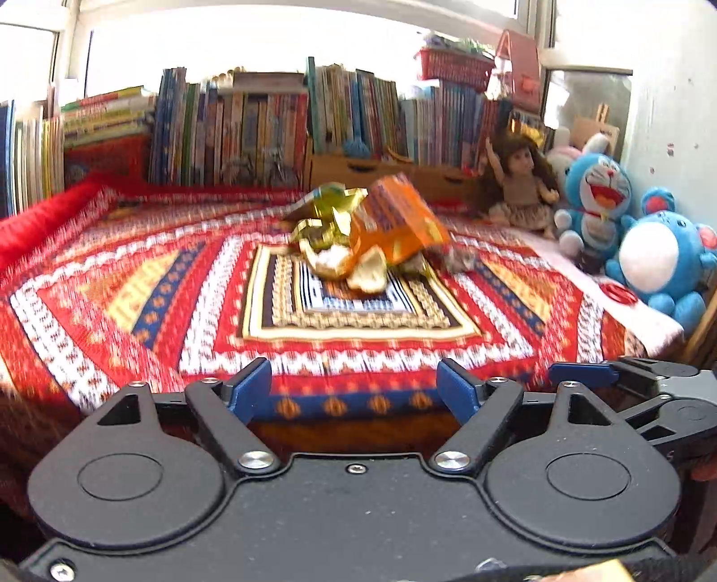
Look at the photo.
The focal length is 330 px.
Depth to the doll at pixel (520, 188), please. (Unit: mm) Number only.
716

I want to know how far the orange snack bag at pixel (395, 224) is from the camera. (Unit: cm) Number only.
41.5

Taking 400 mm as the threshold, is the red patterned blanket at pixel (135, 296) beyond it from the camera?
No.

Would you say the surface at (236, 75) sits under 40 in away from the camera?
Yes.

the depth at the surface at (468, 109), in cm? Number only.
75.4

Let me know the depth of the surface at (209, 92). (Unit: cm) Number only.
59.2

